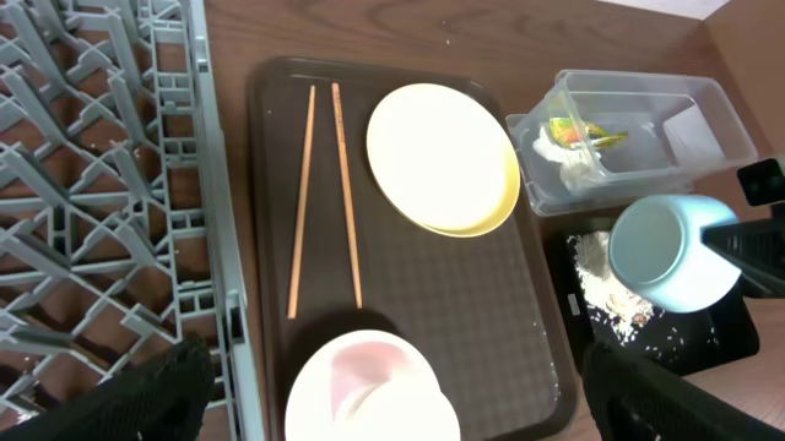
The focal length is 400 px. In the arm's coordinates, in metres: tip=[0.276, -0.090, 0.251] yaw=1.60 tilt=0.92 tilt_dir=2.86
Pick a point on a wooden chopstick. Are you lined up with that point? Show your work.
Wooden chopstick: pixel (309, 124)
Where the gripper would land, going straight down: (273, 380)
Gap right in the picture ≈ 0.007 m
Gap up in the picture ≈ 0.245 m
Picture right, in the arm's axes = (cos(yaw), sin(yaw)) = (cos(1.60), sin(1.60)) = (-0.029, 1.000)
Picture up, in the arm's axes = (-sin(yaw), cos(yaw)) = (-1.000, -0.029)
Move = gap right × picture right + gap up × picture up = 0.007 × (-0.029, 1.000) + 0.245 × (-1.000, -0.029) = (-0.245, 0.000) m
Goal = tip + move = (0.276, -0.090) + (-0.245, 0.000) = (0.031, -0.090) m
Length of the move = √((-0.245)² + 0.000²) = 0.245 m
Lined up (within 0.02 m)? 0.245 ≥ 0.02, so no
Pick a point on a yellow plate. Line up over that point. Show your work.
Yellow plate: pixel (443, 159)
Where the gripper would land, going straight down: (273, 380)
Gap right in the picture ≈ 0.158 m
Gap up in the picture ≈ 0.235 m
Picture right, in the arm's axes = (cos(yaw), sin(yaw)) = (cos(1.60), sin(1.60)) = (-0.029, 1.000)
Picture up, in the arm's axes = (-sin(yaw), cos(yaw)) = (-1.000, -0.029)
Move = gap right × picture right + gap up × picture up = 0.158 × (-0.029, 1.000) + 0.235 × (-1.000, -0.029) = (-0.240, 0.151) m
Goal = tip + move = (0.276, -0.090) + (-0.240, 0.151) = (0.036, 0.061) m
Length of the move = √((-0.240)² + 0.151²) = 0.284 m
Already lined up (within 0.02 m)? 0.284 ≥ 0.02, so no
